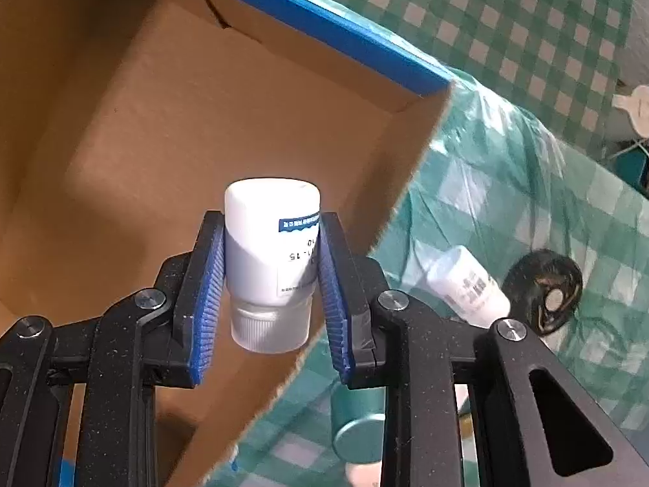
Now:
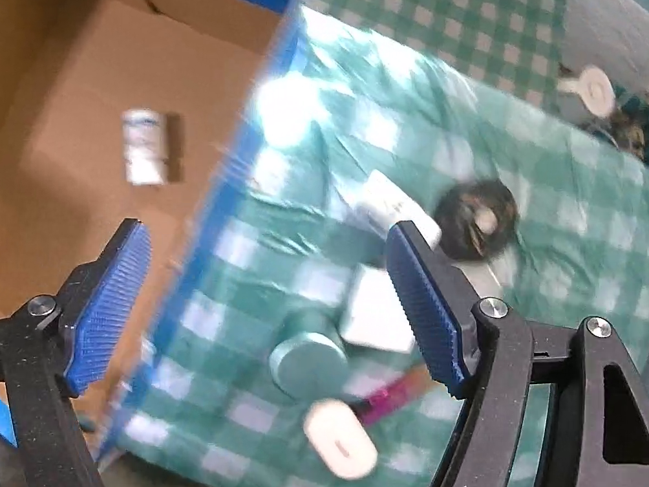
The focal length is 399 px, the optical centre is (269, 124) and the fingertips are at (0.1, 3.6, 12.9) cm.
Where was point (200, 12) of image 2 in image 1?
[285, 44]
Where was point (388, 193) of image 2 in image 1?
[465, 264]
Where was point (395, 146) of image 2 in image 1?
[479, 211]
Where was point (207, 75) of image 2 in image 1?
[288, 108]
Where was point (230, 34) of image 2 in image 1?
[323, 70]
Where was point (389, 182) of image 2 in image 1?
[467, 252]
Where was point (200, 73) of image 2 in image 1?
[279, 105]
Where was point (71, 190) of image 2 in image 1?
[124, 213]
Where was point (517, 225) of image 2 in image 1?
[579, 300]
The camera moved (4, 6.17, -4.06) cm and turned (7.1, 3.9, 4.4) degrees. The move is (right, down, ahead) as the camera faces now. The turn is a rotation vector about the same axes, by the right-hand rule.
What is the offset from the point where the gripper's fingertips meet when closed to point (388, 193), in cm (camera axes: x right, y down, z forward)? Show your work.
Match in image 1: (465, 264)
Lens distortion: too large to triangulate
Depth ≈ 24.1 cm
Right of the camera ≈ 7.5 cm
Down from the camera ≈ 4.4 cm
From the fingertips = (right, down, depth) - fingertips = (7.5, 4.4, 24.1) - (0.1, 3.6, 12.9) = (7.4, 0.8, 11.2) cm
Is that point where the fingertips would close? no
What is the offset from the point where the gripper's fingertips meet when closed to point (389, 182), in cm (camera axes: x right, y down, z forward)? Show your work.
Match in image 1: (467, 252)
Lens distortion: too large to triangulate
Depth ≈ 24.9 cm
Right of the camera ≈ 7.8 cm
Down from the camera ≈ 3.8 cm
From the fingertips = (right, down, depth) - fingertips = (7.8, 3.8, 24.9) - (0.1, 3.6, 12.9) = (7.7, 0.2, 12.0) cm
Is that point where the fingertips would close? no
